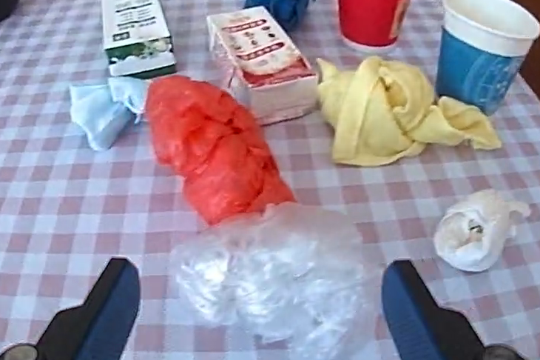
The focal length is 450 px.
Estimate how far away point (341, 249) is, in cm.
17.9
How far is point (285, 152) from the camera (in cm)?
29.2
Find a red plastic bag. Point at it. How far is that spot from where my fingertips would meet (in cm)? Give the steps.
Where the fingertips would meet: pixel (254, 268), depth ~ 13.1 cm
Red plastic bag: pixel (217, 150), depth ~ 22.7 cm
Ahead = object depth - fingertip depth = 22.7 - 13.1 = 9.6 cm
Right of the fingertips ~ -1.8 cm
Down from the fingertips ~ -3.5 cm
Distance = sqrt(ahead**2 + right**2 + down**2) = sqrt(9.6**2 + (-1.8)**2 + (-3.5)**2) = 10.4 cm
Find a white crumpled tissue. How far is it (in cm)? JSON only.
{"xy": [476, 232], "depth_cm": 20.8}
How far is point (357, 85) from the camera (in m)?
0.267
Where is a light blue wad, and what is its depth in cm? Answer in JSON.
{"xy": [106, 110], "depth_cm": 29.1}
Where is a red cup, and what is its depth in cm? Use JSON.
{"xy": [376, 6], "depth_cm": 34.2}
